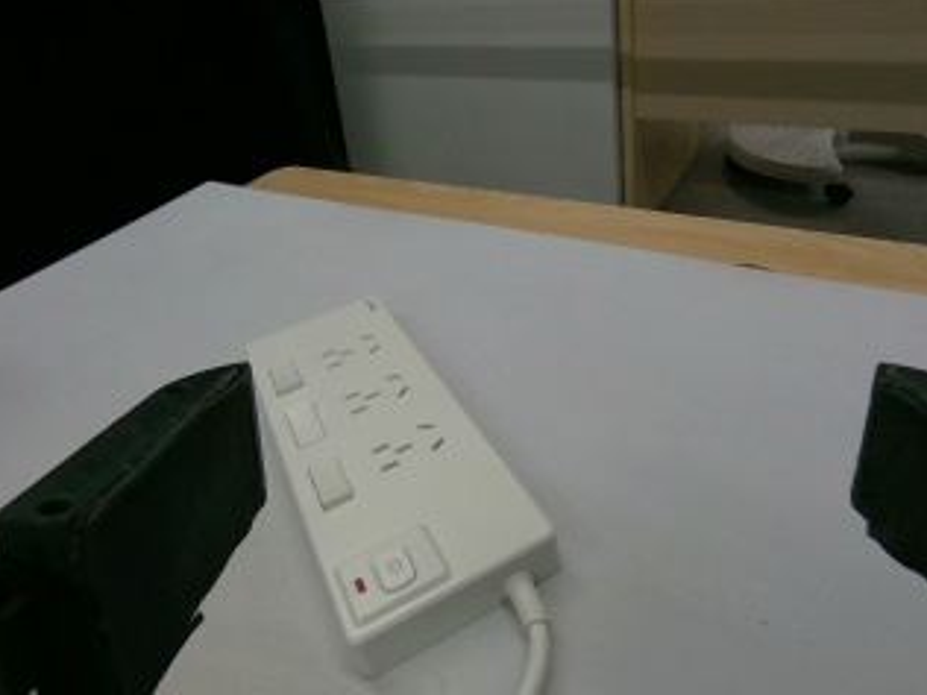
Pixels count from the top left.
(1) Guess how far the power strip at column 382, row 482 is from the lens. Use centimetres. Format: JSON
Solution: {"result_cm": 27.4}
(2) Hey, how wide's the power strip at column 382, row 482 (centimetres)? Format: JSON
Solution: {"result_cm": 8.3}
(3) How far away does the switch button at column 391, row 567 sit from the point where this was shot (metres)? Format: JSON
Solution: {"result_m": 0.238}
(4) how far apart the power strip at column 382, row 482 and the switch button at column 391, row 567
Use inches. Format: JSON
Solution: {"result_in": 1.8}
